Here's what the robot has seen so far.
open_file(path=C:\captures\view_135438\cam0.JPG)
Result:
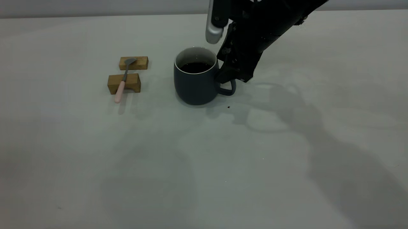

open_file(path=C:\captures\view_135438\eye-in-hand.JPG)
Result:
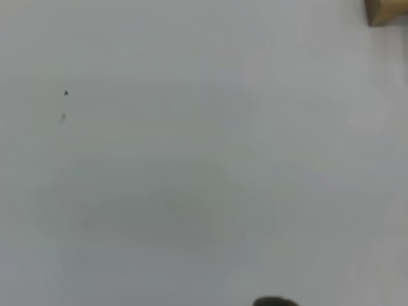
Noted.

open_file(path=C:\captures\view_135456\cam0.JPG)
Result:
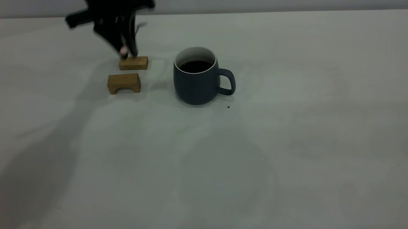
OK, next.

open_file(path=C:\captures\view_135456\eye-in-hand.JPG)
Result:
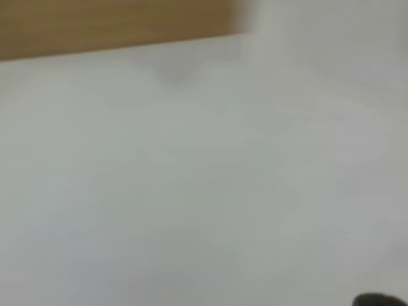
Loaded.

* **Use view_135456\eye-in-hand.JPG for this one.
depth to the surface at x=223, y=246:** 25.4 cm
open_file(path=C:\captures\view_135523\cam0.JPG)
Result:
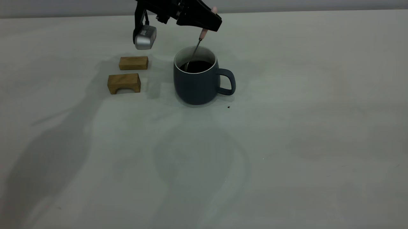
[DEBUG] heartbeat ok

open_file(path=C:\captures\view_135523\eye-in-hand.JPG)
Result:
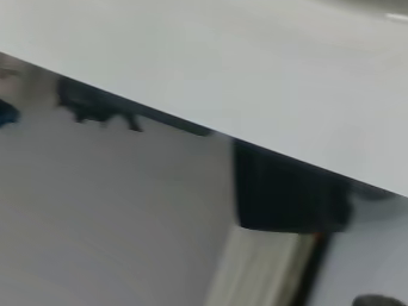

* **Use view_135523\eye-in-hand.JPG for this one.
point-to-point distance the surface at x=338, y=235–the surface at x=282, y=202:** 12.5 cm
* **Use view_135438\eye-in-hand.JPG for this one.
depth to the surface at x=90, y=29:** 57.5 cm
